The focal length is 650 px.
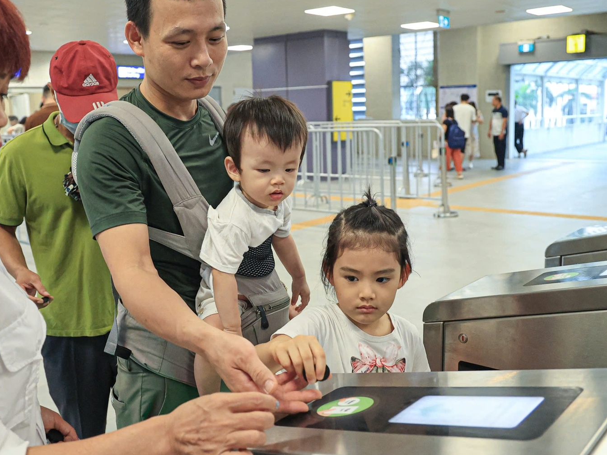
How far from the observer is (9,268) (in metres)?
1.87

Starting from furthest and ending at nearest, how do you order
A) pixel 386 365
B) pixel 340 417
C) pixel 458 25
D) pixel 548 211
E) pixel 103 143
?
1. pixel 458 25
2. pixel 548 211
3. pixel 386 365
4. pixel 103 143
5. pixel 340 417

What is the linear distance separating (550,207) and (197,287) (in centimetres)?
781

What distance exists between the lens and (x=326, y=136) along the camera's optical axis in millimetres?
8907

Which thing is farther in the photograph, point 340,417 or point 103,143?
point 103,143

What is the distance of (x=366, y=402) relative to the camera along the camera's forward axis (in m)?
1.07

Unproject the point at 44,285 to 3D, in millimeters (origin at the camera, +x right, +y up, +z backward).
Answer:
(-819, -183, -1997)

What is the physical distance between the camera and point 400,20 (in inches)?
471

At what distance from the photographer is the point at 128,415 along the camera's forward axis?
1.41m

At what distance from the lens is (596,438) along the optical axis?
0.82 meters

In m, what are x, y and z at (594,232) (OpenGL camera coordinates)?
(1.12, -0.02, -2.62)

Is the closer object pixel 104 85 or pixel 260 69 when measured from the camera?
pixel 104 85

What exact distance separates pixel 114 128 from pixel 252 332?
0.56 meters

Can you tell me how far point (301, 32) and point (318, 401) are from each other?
12329 millimetres

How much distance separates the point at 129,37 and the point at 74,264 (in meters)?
0.84

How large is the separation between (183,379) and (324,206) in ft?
25.3

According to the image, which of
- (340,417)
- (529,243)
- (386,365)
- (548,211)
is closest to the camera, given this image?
(340,417)

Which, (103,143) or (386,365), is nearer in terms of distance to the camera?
(103,143)

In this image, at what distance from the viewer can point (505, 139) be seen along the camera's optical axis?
13.9m

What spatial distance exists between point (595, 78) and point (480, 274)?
1938 cm

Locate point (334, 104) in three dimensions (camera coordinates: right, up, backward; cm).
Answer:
(58, 235, -1253)

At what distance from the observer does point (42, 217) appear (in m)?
1.95

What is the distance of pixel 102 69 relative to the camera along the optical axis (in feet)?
6.66
